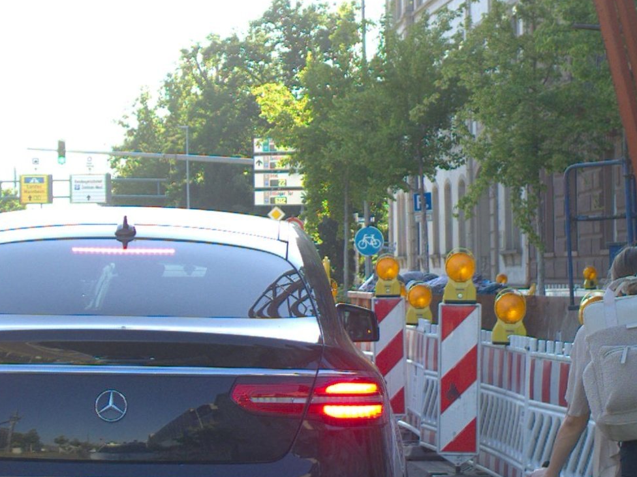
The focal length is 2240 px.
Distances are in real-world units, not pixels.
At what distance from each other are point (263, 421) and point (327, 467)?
0.25 metres

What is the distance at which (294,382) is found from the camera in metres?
7.08

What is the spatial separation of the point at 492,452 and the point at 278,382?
8510 millimetres

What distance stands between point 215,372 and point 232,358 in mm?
80

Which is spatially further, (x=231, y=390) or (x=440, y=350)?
(x=440, y=350)

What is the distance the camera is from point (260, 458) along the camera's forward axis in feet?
22.5

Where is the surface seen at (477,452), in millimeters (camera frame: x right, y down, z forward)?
(1093, 1463, 15405)

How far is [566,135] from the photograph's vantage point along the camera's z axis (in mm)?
30658

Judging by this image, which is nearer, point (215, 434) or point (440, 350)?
point (215, 434)

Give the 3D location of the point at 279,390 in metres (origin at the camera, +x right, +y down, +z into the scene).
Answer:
(-0.12, 0.48, 7.02)

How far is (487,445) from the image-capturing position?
15.4 metres

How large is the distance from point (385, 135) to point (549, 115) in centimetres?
1233

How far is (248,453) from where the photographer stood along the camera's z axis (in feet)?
22.8

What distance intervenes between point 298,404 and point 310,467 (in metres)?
0.25

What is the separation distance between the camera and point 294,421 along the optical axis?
23.3 feet

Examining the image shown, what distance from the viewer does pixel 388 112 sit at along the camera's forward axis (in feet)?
142

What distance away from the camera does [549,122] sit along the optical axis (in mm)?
30717

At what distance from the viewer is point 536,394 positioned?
1515 cm

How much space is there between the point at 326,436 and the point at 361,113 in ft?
122

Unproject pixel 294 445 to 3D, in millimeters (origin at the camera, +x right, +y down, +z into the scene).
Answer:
(-76, 650, 7057)
